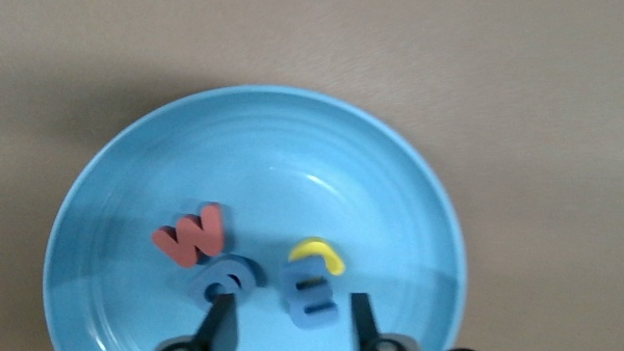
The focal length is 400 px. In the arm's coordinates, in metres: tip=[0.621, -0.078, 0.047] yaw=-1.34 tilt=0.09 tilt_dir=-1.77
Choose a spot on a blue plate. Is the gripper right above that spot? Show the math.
Blue plate: pixel (297, 164)
Spot straight below the gripper: (290, 274)
Gap right in the picture ≈ 0.006 m
Gap up in the picture ≈ 0.054 m
Picture right, in the arm's axes = (cos(yaw), sin(yaw)) = (cos(-1.34), sin(-1.34)) = (0.229, -0.973)
Picture up, in the arm's axes = (-sin(yaw), cos(yaw)) = (0.973, 0.229)
Move = gap right * picture right + gap up * picture up = 0.006 * (0.229, -0.973) + 0.054 * (0.973, 0.229) = (0.054, 0.007) m
New position = tip + move = (0.621, -0.078) + (0.054, 0.007) = (0.675, -0.071) m
Distance to move = sqrt(0.054^2 + 0.007^2) = 0.054 m
Lined up (within 0.02 m)? 0.054 >= 0.02, so no
